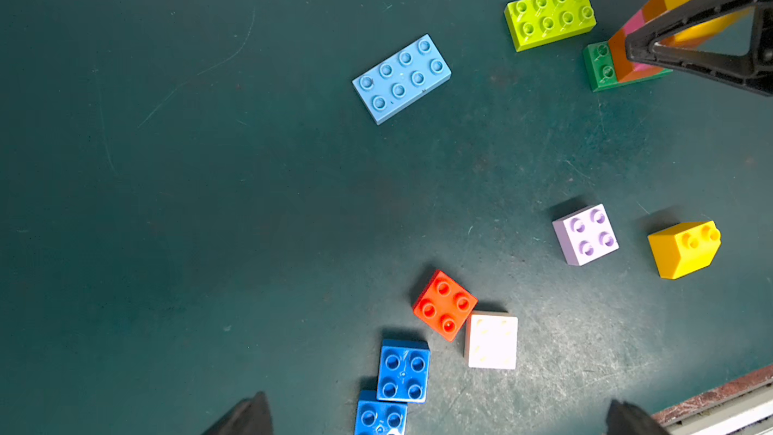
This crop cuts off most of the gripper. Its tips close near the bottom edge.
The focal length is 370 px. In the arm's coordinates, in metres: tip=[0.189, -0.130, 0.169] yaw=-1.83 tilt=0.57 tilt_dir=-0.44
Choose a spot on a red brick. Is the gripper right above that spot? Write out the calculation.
Red brick: pixel (445, 305)
Where the gripper would land: (413, 319)
Gap right in the picture ≈ 0.019 m
Gap up in the picture ≈ 0.011 m
Picture right, in the arm's axes = (cos(yaw), sin(yaw)) = (cos(-1.83), sin(-1.83)) = (-0.256, -0.967)
Picture up, in the arm's axes = (-sin(yaw), cos(yaw)) = (0.967, -0.256)
Move = gap right × picture right + gap up × picture up = 0.019 × (-0.256, -0.967) + 0.011 × (0.967, -0.256) = (0.006, -0.021) m
New position = tip + move = (0.189, -0.130) + (0.006, -0.021) = (0.195, -0.151) m
Distance to move = √(0.006² + (-0.021)²) = 0.022 m
Lined up (within 0.02 m)? 0.022 ≥ 0.02, so no
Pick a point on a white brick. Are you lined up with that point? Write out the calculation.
White brick: pixel (491, 341)
Where the gripper would land: (413, 319)
Gap right in the picture ≈ 0.049 m
Gap up in the picture ≈ -0.011 m
Picture right, in the arm's axes = (cos(yaw), sin(yaw)) = (cos(-1.83), sin(-1.83)) = (-0.256, -0.967)
Picture up, in the arm's axes = (-sin(yaw), cos(yaw)) = (0.967, -0.256)
Move = gap right × picture right + gap up × picture up = 0.049 × (-0.256, -0.967) + (-0.011) × (0.967, -0.256) = (-0.023, -0.045) m
New position = tip + move = (0.189, -0.130) + (-0.023, -0.045) = (0.166, -0.175) m
Distance to move = √((-0.023)² + (-0.045)²) = 0.051 m
Lined up (within 0.02 m)? 0.051 ≥ 0.02, so no
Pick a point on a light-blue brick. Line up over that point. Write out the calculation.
Light-blue brick: pixel (401, 78)
Where the gripper would land: (413, 319)
Gap right in the picture ≈ -0.009 m
Gap up in the picture ≈ 0.156 m
Picture right, in the arm's axes = (cos(yaw), sin(yaw)) = (cos(-1.83), sin(-1.83)) = (-0.256, -0.967)
Picture up, in the arm's axes = (-sin(yaw), cos(yaw)) = (0.967, -0.256)
Move = gap right × picture right + gap up × picture up = -0.009 × (-0.256, -0.967) + 0.156 × (0.967, -0.256) = (0.153, -0.031) m
New position = tip + move = (0.189, -0.130) + (0.153, -0.031) = (0.342, -0.161) m
Distance to move = √(0.153² + (-0.031)²) = 0.156 m
Lined up before the move (within 0.02 m)? 0.156 ≥ 0.02, so no
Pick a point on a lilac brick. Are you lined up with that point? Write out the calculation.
Lilac brick: pixel (584, 234)
Where the gripper would land: (413, 319)
Gap right in the picture ≈ 0.115 m
Gap up in the picture ≈ 0.053 m
Picture right, in the arm's axes = (cos(yaw), sin(yaw)) = (cos(-1.83), sin(-1.83)) = (-0.256, -0.967)
Picture up, in the arm's axes = (-sin(yaw), cos(yaw)) = (0.967, -0.256)
Move = gap right × picture right + gap up × picture up = 0.115 × (-0.256, -0.967) + 0.053 × (0.967, -0.256) = (0.022, -0.125) m
New position = tip + move = (0.189, -0.130) + (0.022, -0.125) = (0.211, -0.255) m
Distance to move = √(0.022² + (-0.125)²) = 0.127 m
Lined up (within 0.02 m)? 0.127 ≥ 0.02, so no
